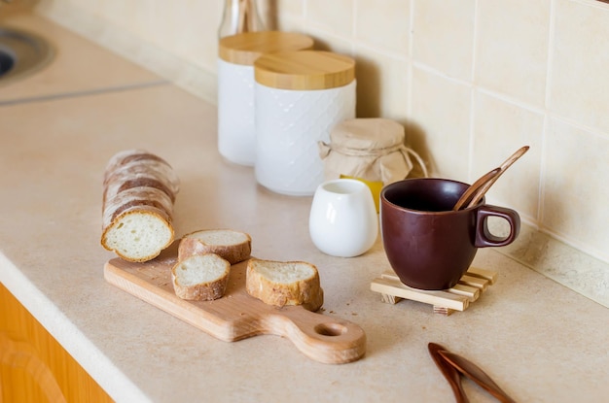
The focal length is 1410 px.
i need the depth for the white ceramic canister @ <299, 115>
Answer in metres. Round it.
1.46 metres
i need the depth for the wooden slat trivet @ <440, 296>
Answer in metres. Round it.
1.25 metres
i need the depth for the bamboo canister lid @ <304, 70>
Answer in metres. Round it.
1.47 metres
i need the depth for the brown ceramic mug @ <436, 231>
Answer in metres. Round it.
1.22 metres
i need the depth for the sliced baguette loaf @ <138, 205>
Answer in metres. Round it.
1.31 metres
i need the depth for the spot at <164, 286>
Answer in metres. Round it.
1.27 metres
